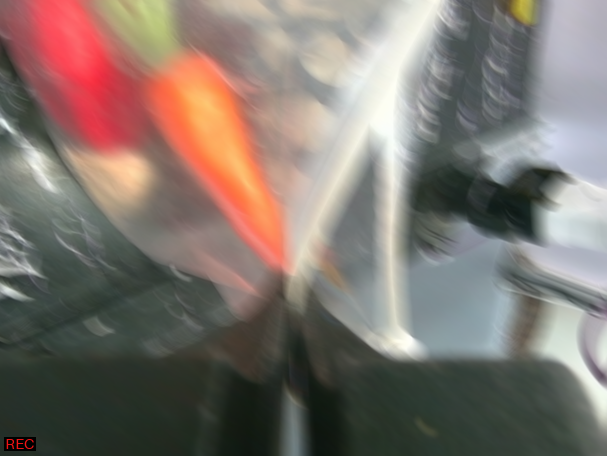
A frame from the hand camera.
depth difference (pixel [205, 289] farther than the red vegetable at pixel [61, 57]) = 172 mm
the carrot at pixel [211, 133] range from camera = 211 mm
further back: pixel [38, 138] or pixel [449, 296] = pixel [449, 296]
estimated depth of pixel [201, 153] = 215 mm
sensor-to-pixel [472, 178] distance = 543 mm
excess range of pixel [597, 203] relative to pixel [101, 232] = 118 mm
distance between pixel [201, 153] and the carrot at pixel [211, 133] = 12 mm
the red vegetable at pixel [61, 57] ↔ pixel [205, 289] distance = 228 mm
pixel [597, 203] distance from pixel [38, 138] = 504 mm
